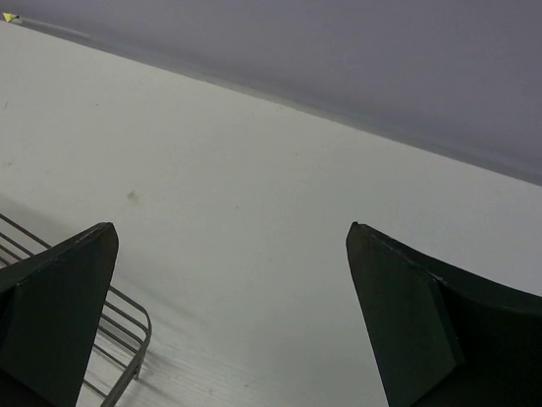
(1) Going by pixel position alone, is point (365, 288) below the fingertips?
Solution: yes
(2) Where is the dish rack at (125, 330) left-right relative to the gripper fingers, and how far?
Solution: left 11.0 centimetres
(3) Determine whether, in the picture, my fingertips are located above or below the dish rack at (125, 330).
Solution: above
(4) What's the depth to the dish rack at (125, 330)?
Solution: around 40.6 centimetres
